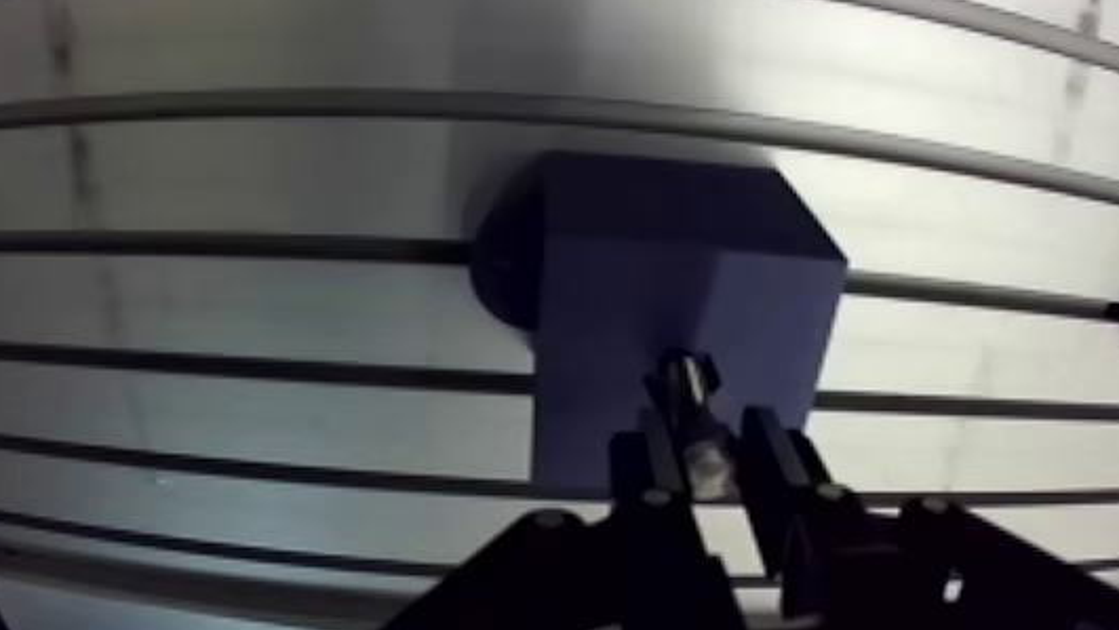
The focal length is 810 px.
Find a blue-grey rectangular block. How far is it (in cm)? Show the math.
Position in the image: (694, 262)
Edges: (541, 323), (827, 337)
Size in the image = sqrt((827 - 541)^2 + (337 - 323)^2) = 286 px
True size: about 7.3 cm
Distance from the camera = focal length * true size / size in the image = 810 * 7.3 / 286 = 20.7 cm
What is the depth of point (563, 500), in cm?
31.7
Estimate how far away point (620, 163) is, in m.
0.236
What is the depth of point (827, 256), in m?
0.191
